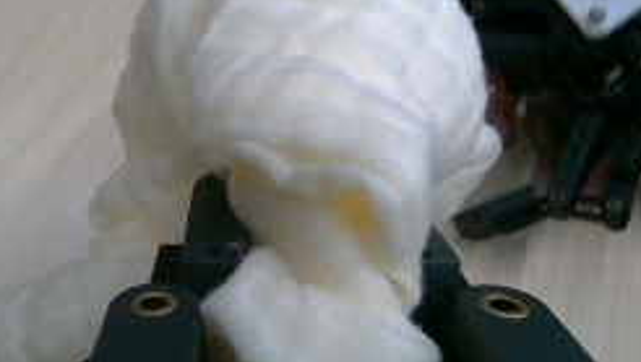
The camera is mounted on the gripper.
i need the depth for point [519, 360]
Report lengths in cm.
6.5 cm

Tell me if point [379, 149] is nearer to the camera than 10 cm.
yes

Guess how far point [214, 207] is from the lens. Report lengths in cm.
9.3 cm

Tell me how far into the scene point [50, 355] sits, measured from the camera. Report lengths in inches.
3.7 in

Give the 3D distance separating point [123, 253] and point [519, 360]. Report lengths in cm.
7.9 cm

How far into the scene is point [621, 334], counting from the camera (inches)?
11.8 in

